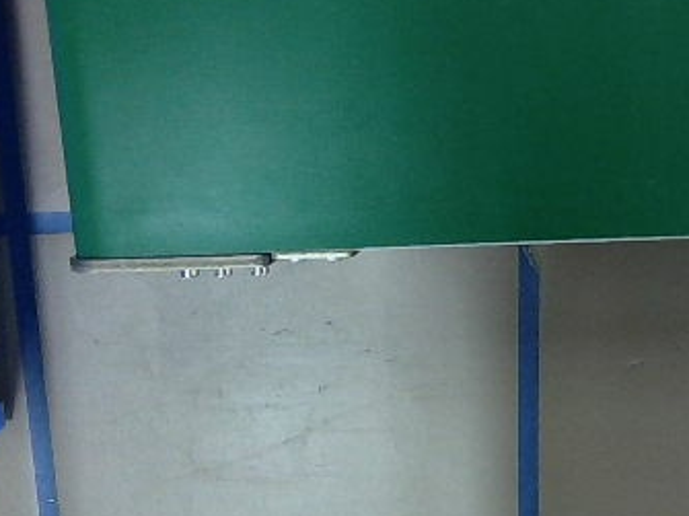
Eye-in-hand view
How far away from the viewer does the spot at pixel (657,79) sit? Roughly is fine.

14 inches

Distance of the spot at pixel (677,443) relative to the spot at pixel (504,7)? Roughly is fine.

9 inches

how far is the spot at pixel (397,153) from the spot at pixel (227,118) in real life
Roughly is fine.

3 inches

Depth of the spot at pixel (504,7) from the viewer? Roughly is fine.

14 inches

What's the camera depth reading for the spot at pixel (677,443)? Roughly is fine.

18 inches

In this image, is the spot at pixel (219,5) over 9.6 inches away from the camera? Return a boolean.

True

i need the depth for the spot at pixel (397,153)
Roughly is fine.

15 inches

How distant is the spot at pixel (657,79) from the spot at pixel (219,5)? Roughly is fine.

7 inches

